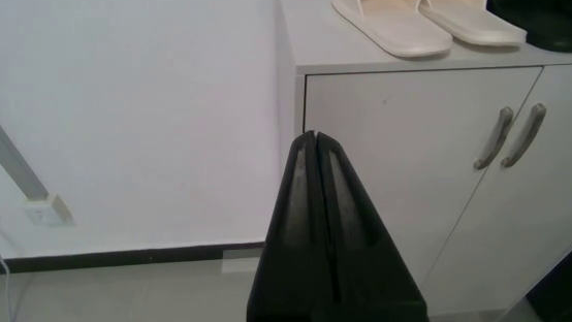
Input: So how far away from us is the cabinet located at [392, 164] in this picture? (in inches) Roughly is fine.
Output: Approximately 15 inches
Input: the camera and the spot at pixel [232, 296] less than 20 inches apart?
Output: Nope
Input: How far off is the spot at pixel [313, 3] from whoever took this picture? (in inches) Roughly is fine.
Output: Approximately 16 inches
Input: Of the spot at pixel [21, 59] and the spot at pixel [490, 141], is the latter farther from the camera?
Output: Nope
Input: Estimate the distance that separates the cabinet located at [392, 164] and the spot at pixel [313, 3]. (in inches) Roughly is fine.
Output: Approximately 8 inches
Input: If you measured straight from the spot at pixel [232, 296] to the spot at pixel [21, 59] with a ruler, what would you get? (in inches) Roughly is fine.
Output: Approximately 26 inches
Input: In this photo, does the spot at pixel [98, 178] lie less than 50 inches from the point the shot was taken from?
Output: Yep
